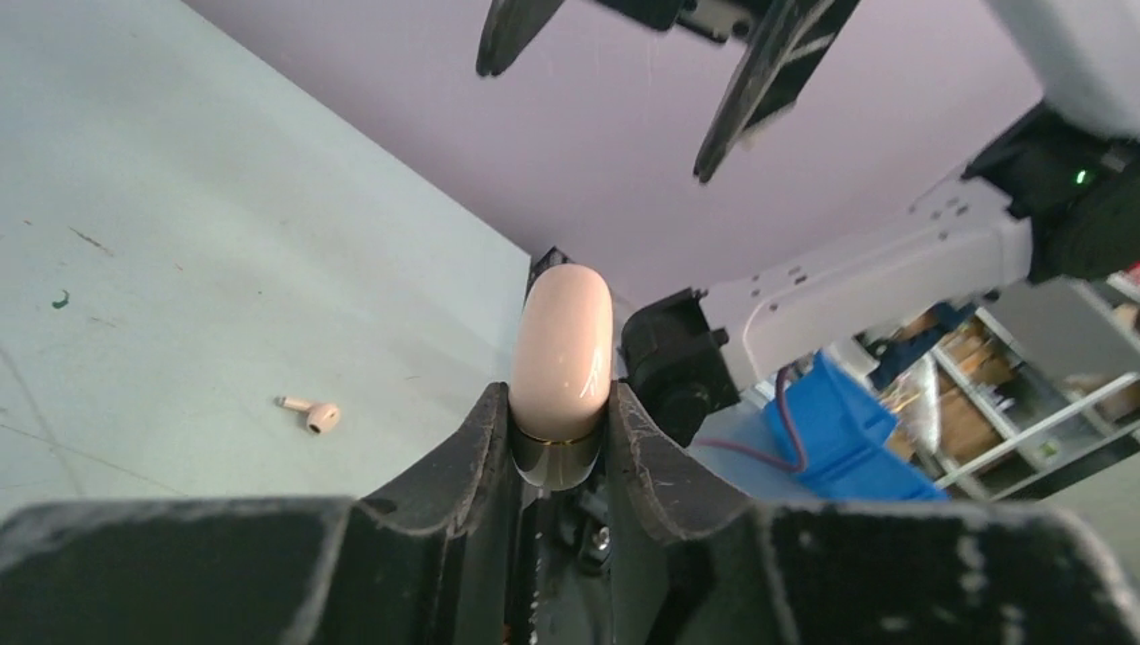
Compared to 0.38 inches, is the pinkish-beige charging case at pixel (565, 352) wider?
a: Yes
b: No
a
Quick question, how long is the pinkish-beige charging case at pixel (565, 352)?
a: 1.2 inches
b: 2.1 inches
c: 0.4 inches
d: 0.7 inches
b
